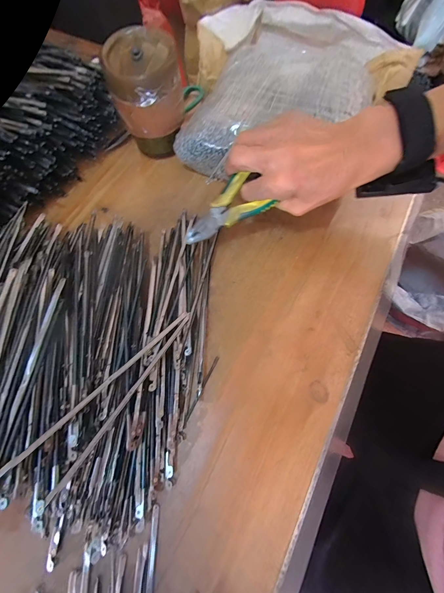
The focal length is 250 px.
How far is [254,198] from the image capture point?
0.254m

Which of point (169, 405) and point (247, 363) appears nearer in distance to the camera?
point (169, 405)

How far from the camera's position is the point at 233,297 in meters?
0.283

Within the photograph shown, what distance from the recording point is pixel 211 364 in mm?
256

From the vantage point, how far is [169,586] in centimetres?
19.7

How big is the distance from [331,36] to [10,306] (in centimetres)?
58.2

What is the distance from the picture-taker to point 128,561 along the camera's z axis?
0.202m

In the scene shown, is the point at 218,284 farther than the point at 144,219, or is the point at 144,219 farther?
the point at 144,219

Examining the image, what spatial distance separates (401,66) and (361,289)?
33.4cm

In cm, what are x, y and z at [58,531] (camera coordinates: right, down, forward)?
(-13.6, 19.4, 20.7)

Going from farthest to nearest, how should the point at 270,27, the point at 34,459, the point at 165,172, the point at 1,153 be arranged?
the point at 270,27 > the point at 165,172 > the point at 1,153 > the point at 34,459

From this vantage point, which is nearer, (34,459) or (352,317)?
(34,459)

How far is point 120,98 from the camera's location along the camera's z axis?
0.284 m

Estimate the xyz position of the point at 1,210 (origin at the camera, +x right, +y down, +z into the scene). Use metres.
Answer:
(-0.258, -0.101, 0.292)

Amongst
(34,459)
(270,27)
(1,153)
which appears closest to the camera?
(34,459)

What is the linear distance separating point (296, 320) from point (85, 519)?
0.251m

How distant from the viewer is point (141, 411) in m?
0.224

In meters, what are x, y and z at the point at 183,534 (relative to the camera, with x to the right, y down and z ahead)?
(-0.032, 0.199, 0.208)

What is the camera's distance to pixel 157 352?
0.790ft

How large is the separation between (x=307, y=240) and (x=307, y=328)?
0.371 feet

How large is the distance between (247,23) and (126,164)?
0.327 metres

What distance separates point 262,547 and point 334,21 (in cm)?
66.7

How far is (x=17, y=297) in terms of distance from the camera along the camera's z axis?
22.2cm
